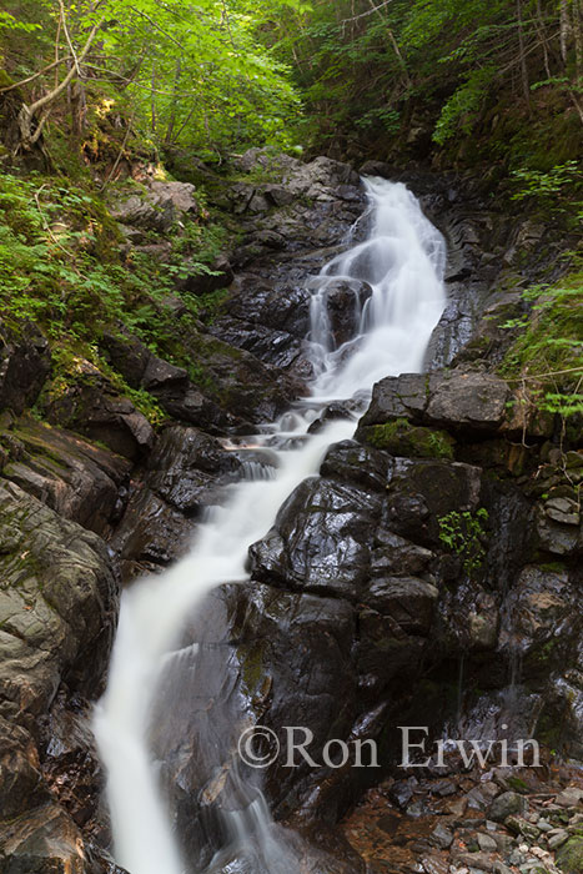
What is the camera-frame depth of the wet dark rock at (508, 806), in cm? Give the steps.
Edge pixels: (487, 814), (524, 797)
Physical size parallel to the image plane ~ 29.6 cm
Size in pixels = sqrt((524 - 487)**2 + (814 - 797)**2) = 41 px
Focal length ~ 520 px
Depth = focal length * physical size / size in pixels = 520 * 29.6 / 41 = 375.4 cm
